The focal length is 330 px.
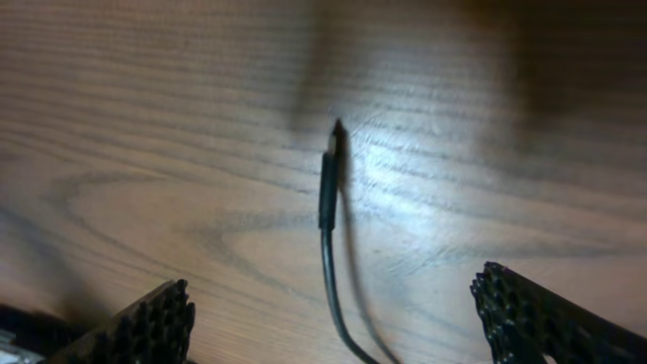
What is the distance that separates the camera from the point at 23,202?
219 millimetres

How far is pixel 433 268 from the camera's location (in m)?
0.143

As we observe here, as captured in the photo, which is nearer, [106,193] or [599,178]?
[599,178]

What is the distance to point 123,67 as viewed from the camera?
13.5 centimetres

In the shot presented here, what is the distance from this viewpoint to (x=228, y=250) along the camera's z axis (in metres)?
0.179

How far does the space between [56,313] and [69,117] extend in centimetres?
25.1

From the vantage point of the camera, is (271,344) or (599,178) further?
(271,344)

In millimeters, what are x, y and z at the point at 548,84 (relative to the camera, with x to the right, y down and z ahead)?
(66, -28, 94)

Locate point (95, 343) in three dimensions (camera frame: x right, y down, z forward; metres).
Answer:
(-0.043, 0.031, 0.063)

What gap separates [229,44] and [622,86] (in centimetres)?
12.1

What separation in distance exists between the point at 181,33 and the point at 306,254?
10.9 centimetres

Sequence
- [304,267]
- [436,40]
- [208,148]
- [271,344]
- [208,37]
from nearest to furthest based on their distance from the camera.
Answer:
[436,40]
[208,37]
[208,148]
[304,267]
[271,344]

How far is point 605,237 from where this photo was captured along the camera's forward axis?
0.112 m

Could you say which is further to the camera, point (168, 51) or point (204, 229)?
point (204, 229)

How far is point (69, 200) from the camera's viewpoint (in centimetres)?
20.1

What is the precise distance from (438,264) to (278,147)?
0.084 m

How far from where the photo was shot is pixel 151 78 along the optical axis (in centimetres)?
13.4

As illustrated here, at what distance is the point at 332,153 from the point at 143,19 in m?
0.086

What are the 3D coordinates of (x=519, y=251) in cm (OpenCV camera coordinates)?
(7.7, 2.7, 12.5)

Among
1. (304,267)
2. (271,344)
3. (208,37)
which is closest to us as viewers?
(208,37)

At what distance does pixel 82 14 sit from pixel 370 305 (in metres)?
0.181

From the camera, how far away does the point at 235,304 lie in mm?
206

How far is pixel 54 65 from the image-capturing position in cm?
14.6
